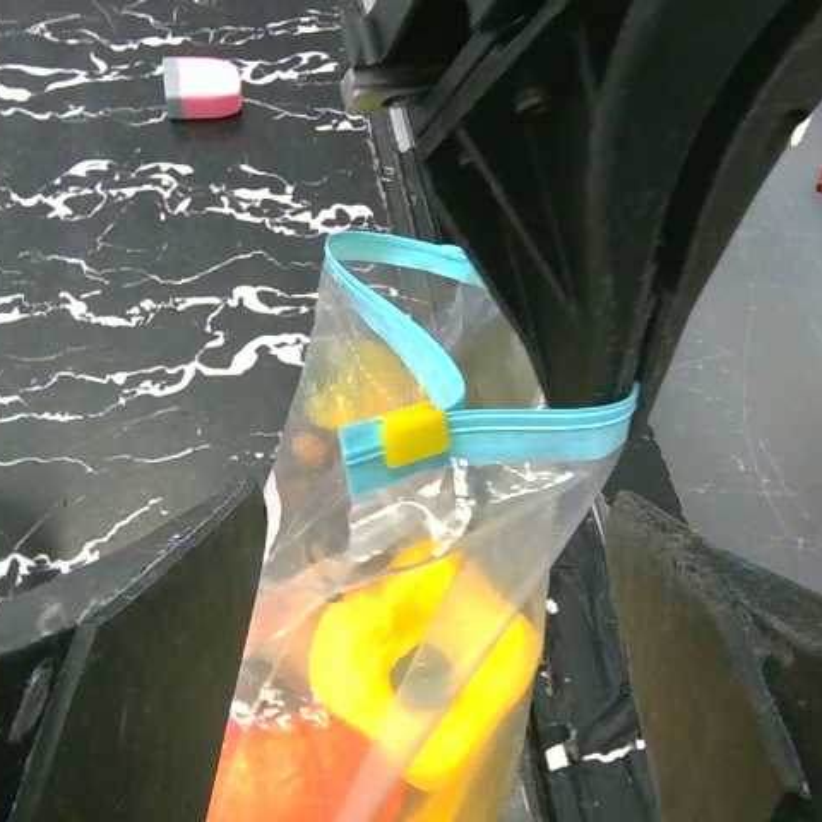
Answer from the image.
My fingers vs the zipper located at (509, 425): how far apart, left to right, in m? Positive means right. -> 0.016
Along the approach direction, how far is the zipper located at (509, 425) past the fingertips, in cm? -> 1.7
